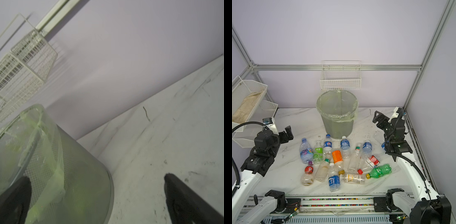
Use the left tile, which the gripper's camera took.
- Would a 9 in advance of the TCP along its approach vector fall short of the bin at pixel <49, 175>? Return a boolean.
= false
- am i left of the bin at pixel <49, 175>
Return a boolean.
= false
